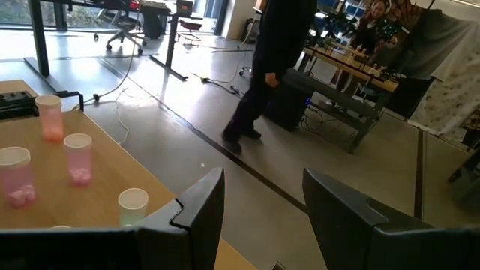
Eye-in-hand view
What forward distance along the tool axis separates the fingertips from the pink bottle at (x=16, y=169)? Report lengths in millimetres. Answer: 104 millimetres
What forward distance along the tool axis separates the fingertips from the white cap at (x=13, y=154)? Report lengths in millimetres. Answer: 112 millimetres
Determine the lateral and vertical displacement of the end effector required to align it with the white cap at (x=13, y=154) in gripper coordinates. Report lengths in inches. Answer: 9.1 inches to the left, 1.7 inches down
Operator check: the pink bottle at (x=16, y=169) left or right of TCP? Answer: Left
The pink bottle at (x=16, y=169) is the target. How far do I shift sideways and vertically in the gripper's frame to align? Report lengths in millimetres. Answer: 226 millimetres to the left, 54 millimetres down
